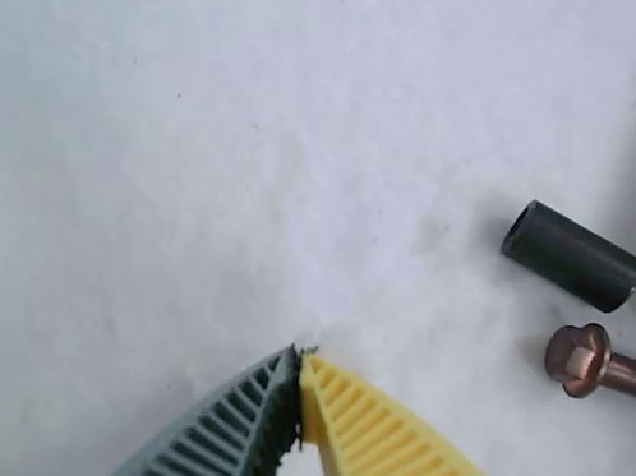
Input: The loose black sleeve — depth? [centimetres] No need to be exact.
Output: 16
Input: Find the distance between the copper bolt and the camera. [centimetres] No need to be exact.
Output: 15
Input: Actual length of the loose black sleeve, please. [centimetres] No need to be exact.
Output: 4
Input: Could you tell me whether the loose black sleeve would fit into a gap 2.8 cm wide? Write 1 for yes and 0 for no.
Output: 1
